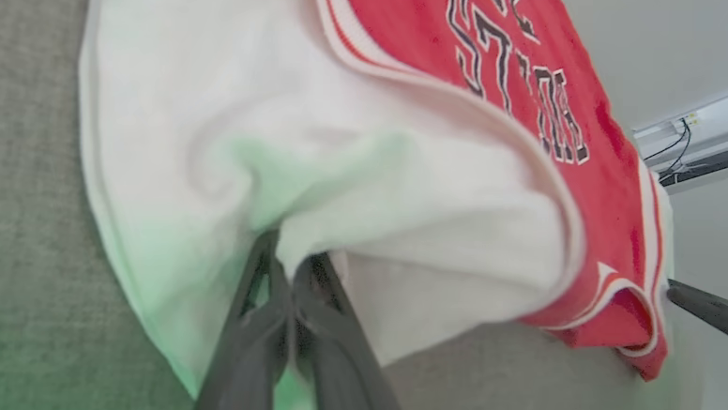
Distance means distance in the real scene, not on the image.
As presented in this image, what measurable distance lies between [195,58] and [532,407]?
183 mm

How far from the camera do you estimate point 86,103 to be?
81 mm

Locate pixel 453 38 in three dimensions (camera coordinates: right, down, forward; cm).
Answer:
(3.5, -6.6, 18.9)

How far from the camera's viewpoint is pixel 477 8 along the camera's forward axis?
22.2cm

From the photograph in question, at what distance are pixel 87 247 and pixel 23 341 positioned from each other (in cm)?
1.9

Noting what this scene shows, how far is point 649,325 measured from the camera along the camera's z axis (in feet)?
0.888

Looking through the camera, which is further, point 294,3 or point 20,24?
point 294,3

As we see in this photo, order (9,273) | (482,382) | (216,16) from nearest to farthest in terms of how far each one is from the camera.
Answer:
(9,273), (216,16), (482,382)

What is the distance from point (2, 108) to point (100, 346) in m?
0.047

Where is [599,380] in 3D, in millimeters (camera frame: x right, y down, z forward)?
(119, 90, 263)

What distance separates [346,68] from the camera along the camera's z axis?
12.1 cm

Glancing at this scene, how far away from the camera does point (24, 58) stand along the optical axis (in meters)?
0.075

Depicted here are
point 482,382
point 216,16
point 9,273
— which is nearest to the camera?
point 9,273

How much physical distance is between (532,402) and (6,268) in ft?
0.631

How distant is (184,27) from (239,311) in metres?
0.061

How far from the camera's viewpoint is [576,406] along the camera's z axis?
0.232 meters

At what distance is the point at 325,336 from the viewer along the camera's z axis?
0.072 m

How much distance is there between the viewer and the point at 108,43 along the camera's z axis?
84mm

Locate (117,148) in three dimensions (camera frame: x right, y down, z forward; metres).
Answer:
(-0.047, -0.011, 0.082)

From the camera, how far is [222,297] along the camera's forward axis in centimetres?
9.1

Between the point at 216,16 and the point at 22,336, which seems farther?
the point at 216,16

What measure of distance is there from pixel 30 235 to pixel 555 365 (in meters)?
0.216

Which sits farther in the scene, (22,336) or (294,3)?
(294,3)
